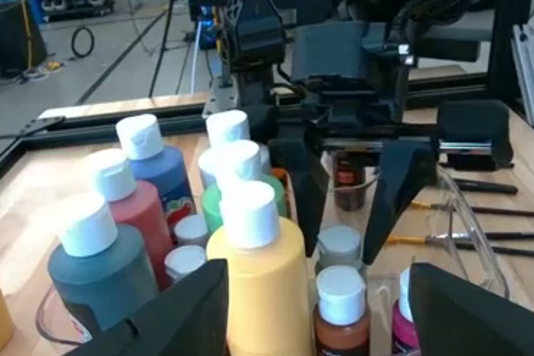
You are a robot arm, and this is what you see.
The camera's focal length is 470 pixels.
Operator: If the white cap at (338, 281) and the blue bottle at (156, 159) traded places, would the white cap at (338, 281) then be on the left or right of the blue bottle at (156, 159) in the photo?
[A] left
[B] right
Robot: [A] left
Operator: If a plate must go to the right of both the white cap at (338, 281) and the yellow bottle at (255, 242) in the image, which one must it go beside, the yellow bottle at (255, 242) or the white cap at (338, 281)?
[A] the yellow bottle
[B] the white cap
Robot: [B] the white cap
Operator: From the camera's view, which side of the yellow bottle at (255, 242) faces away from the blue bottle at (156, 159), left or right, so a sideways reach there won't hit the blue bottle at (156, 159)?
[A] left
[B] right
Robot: [B] right
